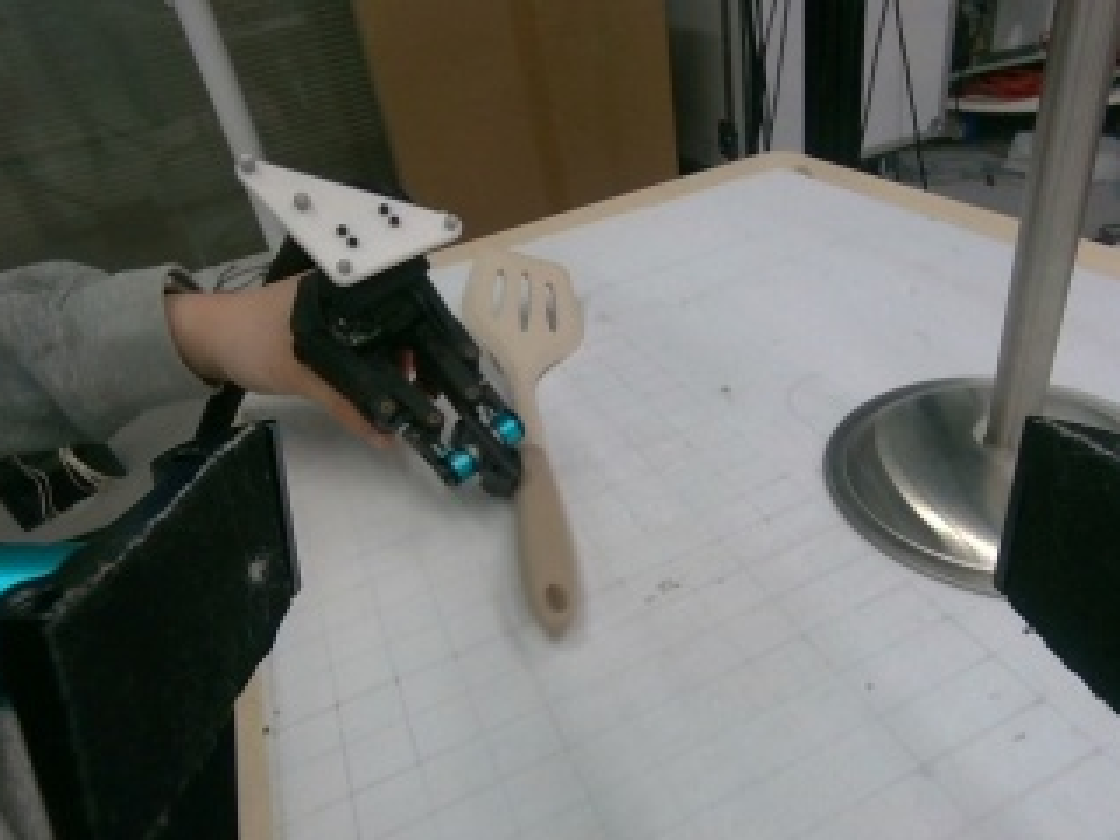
narrower than 1.1 cm, the handle located at x=544, y=533?
a: No
b: Yes
=> a: No
Depth of the handle located at x=544, y=533 from the viewer?
a: 15.4 cm
b: 65.5 cm
c: 135.2 cm
d: 31.7 cm
=> d: 31.7 cm
How far does the tall steel stand located at x=922, y=449 lie from the point of view of this shot?
a: 100.9 cm
b: 19.2 cm
c: 33.4 cm
d: 58.1 cm
=> c: 33.4 cm
